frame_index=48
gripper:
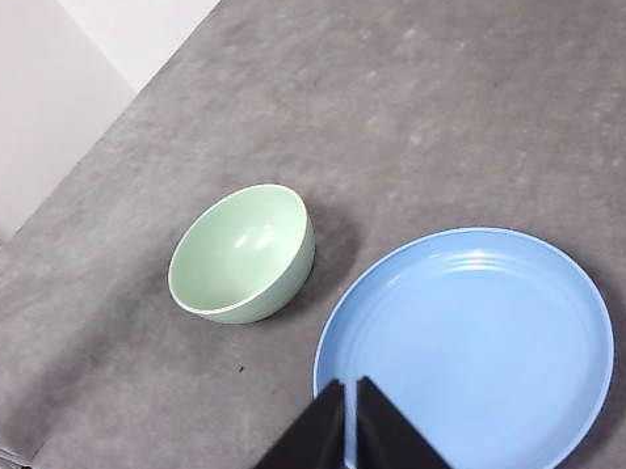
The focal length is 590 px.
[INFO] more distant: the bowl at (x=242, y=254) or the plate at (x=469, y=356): bowl
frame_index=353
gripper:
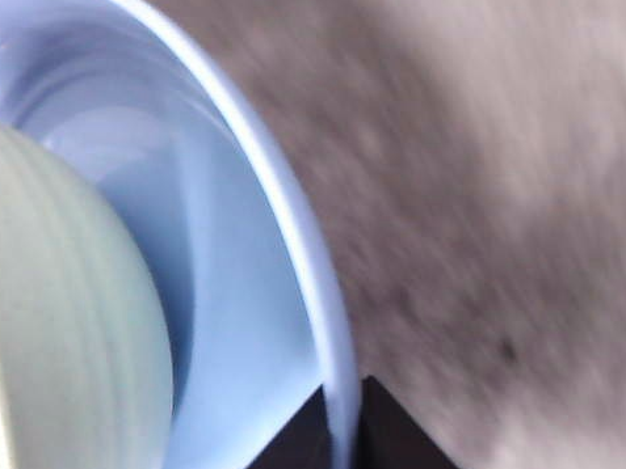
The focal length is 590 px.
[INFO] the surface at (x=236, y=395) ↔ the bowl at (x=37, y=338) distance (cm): 5.6
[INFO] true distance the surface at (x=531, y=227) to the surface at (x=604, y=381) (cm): 3.2
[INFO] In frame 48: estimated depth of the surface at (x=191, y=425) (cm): 47.3
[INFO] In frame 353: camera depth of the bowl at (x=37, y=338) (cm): 10.2
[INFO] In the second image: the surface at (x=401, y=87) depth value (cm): 12.8
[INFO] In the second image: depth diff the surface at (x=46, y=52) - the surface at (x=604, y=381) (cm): 5.4
